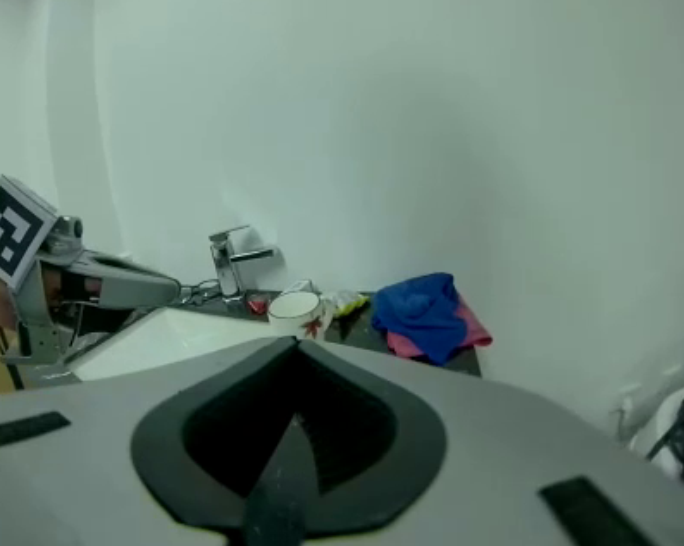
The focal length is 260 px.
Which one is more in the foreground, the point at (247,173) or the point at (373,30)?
the point at (373,30)

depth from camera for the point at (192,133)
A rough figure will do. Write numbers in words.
fifty-one centimetres

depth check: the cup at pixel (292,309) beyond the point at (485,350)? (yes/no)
no

